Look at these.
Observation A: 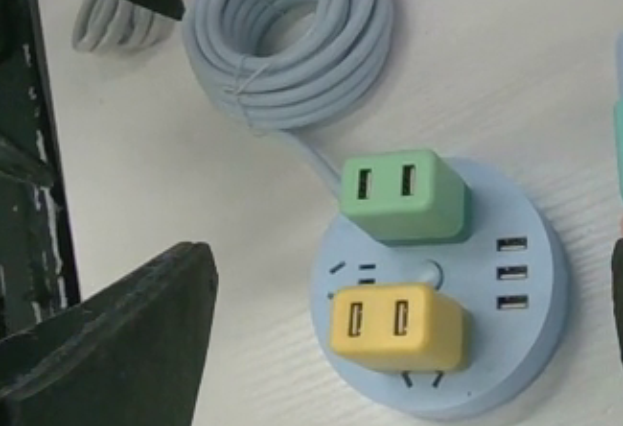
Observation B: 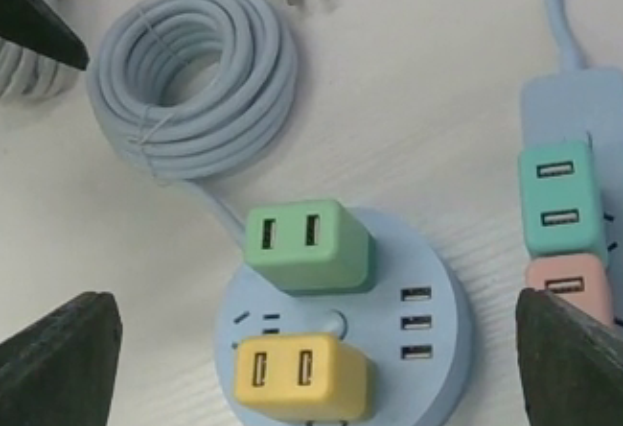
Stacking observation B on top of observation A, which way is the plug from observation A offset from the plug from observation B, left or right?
right
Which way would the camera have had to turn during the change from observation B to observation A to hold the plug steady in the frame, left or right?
right
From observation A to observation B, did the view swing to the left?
no
